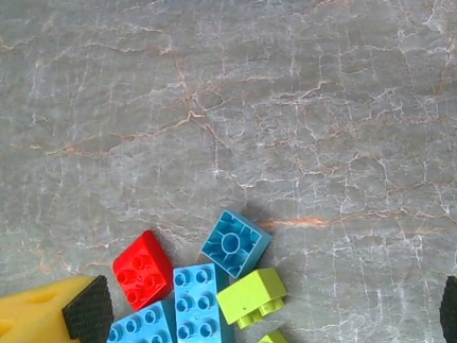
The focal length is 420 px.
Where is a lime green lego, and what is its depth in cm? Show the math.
Pixel: (253, 296)
Edges: (222, 312), (282, 283)
Span in pixels = √((282 − 222)² + (312 − 283)²) = 67 px
True span ≈ 4.1 cm
Depth = focal length × true span ÷ span in pixels = 420 × 4.1 ÷ 67 = 25.7 cm
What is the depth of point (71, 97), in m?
0.380
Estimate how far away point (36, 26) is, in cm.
42.3
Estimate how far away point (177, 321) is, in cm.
26.8
